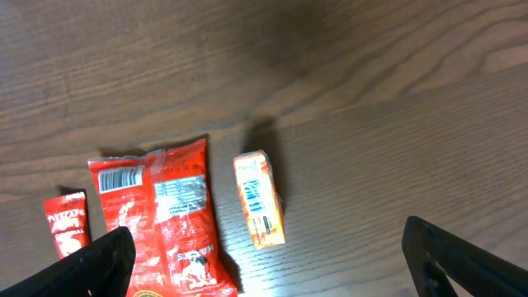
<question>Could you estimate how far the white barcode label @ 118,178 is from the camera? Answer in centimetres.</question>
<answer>Somewhere near 23.5 cm.</answer>
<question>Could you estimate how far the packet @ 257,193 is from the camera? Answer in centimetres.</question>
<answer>Somewhere near 20.8 cm.</answer>
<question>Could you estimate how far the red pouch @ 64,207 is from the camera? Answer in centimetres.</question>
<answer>Somewhere near 25.9 cm.</answer>
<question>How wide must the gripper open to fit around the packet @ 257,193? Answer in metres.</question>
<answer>That'd be about 0.028 m.</answer>
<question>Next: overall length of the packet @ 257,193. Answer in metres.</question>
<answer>around 0.076 m</answer>
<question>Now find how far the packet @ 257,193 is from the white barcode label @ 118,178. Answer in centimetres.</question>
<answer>It's about 12.7 cm.</answer>
